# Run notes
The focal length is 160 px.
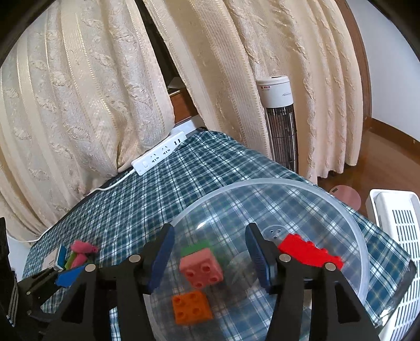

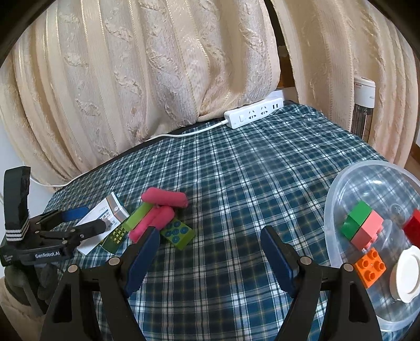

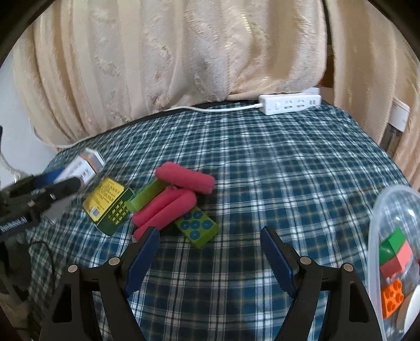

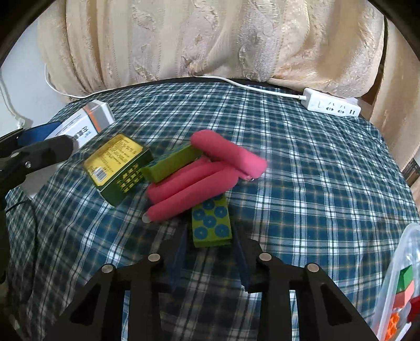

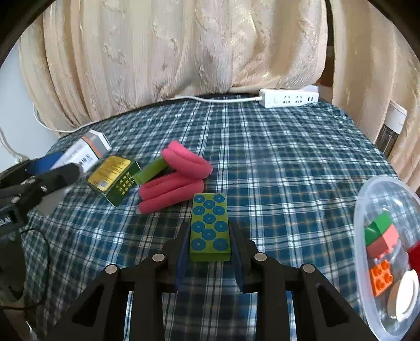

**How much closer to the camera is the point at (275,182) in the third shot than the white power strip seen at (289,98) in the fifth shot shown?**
5.7 inches

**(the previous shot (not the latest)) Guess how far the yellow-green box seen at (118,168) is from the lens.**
5.2 inches

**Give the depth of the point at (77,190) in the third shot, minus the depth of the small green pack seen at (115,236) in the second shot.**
-3.0 inches

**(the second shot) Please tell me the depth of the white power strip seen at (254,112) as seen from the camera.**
15.3 inches

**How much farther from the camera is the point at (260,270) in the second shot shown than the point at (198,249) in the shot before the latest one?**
0.8 inches

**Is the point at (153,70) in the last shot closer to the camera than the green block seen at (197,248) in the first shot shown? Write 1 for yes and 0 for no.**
0

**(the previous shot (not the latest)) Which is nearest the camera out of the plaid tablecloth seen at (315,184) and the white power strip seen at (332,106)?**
the plaid tablecloth

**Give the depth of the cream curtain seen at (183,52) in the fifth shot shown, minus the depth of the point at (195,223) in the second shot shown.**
4.2 inches

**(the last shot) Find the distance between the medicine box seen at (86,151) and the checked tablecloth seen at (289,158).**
9.9 inches

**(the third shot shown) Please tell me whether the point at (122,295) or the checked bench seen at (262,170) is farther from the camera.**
the checked bench seen at (262,170)

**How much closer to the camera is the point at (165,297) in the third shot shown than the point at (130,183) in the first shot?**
12.4 inches

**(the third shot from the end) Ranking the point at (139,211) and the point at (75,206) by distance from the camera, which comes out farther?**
the point at (75,206)

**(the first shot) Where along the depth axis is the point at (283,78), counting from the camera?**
15.6 inches

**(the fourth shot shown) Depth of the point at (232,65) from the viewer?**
12.7 inches

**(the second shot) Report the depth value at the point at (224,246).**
6.9 inches

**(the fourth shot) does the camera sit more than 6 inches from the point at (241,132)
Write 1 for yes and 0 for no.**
1

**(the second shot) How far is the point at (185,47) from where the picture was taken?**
11.7 inches

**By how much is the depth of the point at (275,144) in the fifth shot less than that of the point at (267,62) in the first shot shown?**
10.8 inches

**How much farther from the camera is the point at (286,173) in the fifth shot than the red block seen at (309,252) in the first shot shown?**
3.4 inches

